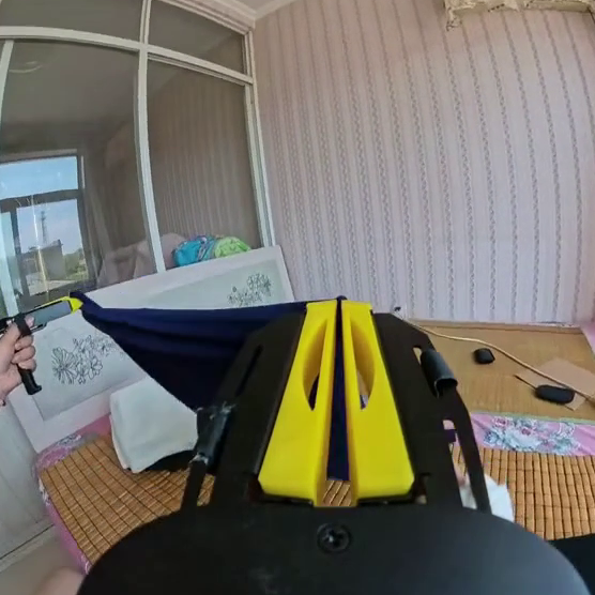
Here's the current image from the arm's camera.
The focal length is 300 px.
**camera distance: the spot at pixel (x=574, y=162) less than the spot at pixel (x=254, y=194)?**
yes

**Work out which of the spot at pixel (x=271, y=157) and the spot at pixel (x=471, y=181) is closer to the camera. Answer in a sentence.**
The spot at pixel (x=471, y=181) is closer to the camera.

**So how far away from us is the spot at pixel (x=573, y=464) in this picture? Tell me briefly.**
Roughly 1.7ft from the viewpoint.

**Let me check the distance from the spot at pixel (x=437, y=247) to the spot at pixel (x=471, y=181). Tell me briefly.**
Best guess: 1.5ft.

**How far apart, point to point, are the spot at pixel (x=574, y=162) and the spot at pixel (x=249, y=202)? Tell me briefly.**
Approximately 7.2ft.

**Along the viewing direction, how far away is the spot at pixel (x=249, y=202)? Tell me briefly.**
Looks like 7.4ft.

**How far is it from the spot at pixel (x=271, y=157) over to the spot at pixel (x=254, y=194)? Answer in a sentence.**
It comes to 1.0ft.

